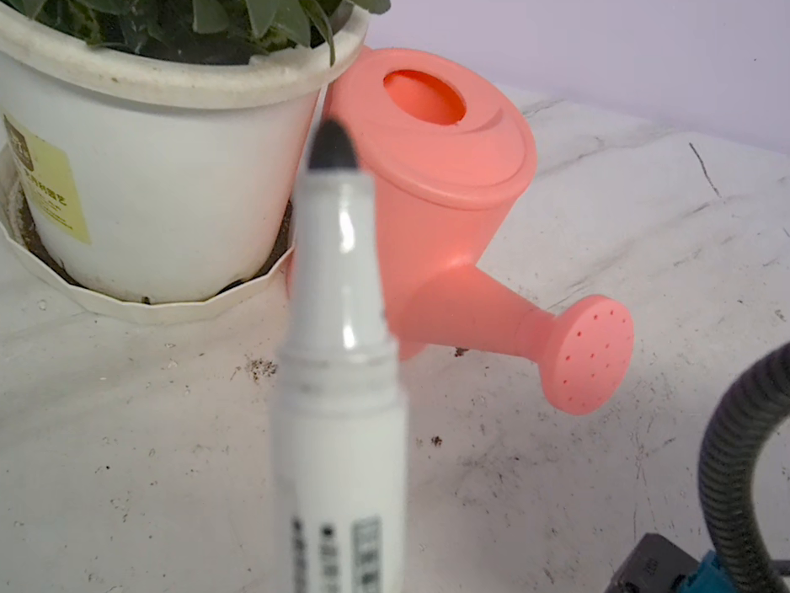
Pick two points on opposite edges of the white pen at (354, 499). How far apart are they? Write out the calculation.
Actual size ≈ 1.2 cm
Endpoints: (276, 499), (405, 499)
Size in the image = 405 - 276 = 129 px
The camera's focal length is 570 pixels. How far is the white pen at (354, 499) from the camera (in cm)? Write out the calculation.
Depth = focal length · actual size / size in the image = 570 · 1.2 / 129 = 5.3 cm
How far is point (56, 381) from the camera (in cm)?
26.8
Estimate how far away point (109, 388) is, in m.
0.273
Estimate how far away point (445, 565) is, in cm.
27.3
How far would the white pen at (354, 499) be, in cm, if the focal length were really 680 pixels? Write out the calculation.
Depth = focal length · actual size / size in the image = 680 · 1.2 / 129 = 6.3 cm
